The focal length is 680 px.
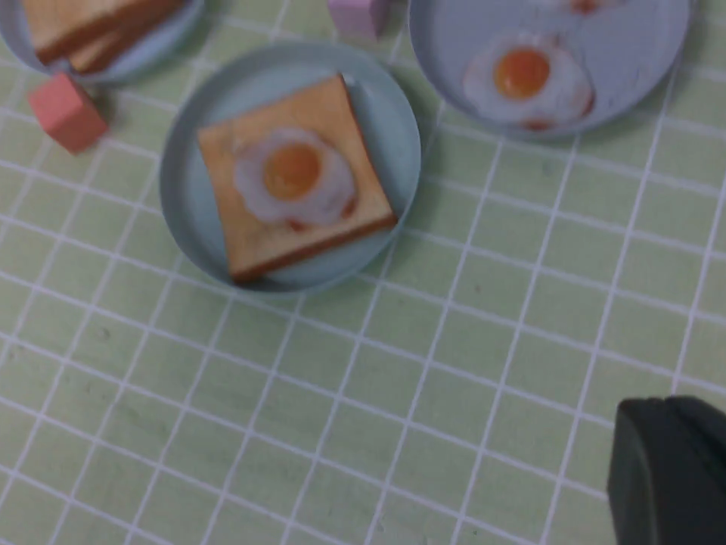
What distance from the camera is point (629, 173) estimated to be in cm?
45.2

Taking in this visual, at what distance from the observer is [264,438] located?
1.476 ft

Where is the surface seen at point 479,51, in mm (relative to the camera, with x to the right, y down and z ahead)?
(84, -159, 495)

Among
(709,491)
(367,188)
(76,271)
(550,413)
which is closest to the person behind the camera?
(709,491)

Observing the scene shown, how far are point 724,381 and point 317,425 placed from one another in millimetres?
251

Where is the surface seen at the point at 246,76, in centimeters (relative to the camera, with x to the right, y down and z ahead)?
(-8.9, -15.0, 53.4)

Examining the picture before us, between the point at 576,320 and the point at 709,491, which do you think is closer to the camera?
the point at 709,491

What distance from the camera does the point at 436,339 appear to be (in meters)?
0.447

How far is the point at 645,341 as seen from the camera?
417mm

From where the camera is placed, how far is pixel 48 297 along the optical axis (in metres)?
0.521

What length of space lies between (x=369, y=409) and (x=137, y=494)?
163 millimetres

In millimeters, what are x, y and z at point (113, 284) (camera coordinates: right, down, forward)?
(-183, 9, 513)

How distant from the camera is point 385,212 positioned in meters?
0.452

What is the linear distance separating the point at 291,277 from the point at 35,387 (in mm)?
201

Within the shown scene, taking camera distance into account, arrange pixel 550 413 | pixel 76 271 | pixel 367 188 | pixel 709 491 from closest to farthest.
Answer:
pixel 709 491
pixel 550 413
pixel 367 188
pixel 76 271

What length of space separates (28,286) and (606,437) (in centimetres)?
42.5

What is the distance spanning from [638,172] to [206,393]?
32.5 centimetres

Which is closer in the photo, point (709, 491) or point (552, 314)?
point (709, 491)

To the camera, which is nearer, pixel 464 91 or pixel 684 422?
pixel 684 422

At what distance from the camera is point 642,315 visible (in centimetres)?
42.3

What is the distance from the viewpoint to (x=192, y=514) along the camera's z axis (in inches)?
17.45

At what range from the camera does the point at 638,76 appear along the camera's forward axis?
1.513 ft

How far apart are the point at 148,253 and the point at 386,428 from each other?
0.222 meters
